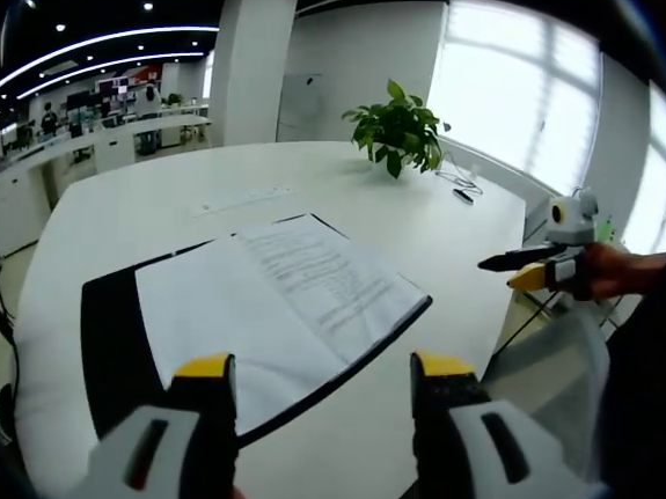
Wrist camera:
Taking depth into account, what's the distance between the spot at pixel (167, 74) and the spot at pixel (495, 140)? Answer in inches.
314.9 inches
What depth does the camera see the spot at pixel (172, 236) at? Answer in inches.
15.3 inches
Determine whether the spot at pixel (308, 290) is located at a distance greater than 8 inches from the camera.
Yes
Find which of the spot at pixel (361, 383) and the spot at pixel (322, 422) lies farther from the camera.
The spot at pixel (361, 383)
